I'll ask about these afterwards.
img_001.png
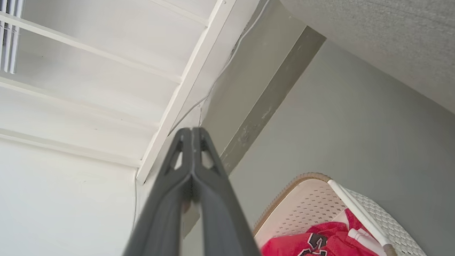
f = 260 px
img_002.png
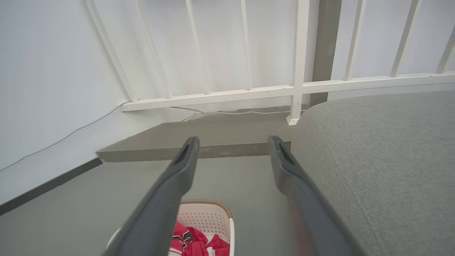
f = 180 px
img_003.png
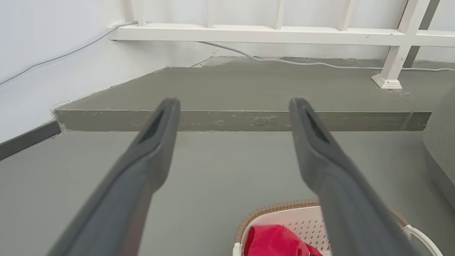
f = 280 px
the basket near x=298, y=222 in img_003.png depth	19.5 inches
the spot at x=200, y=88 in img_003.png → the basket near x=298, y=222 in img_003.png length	19.5 inches
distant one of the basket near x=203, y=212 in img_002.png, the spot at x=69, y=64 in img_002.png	the spot at x=69, y=64 in img_002.png
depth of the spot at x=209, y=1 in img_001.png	36.3 inches
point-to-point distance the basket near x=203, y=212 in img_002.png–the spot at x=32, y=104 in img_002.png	32.4 inches
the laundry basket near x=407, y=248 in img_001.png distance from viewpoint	14.8 inches
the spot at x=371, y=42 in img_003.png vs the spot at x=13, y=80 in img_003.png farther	the spot at x=371, y=42 in img_003.png
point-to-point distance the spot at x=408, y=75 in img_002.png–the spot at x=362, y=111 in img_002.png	22.2 inches
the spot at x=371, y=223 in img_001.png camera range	13.9 inches
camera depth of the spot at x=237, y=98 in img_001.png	33.9 inches
